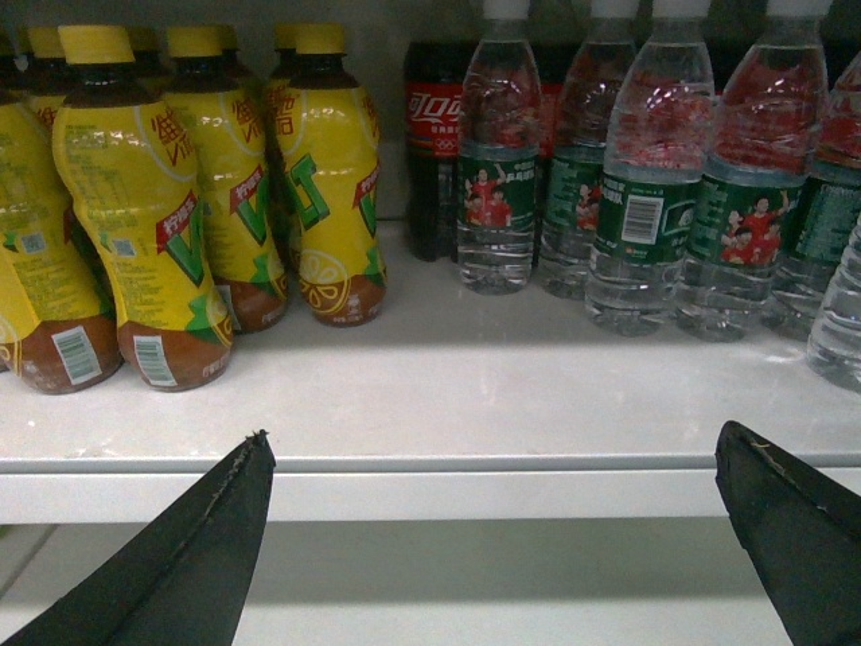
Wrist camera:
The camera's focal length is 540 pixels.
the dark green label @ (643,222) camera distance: 359 millimetres
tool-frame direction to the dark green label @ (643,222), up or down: down
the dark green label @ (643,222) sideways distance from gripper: 128 millimetres right
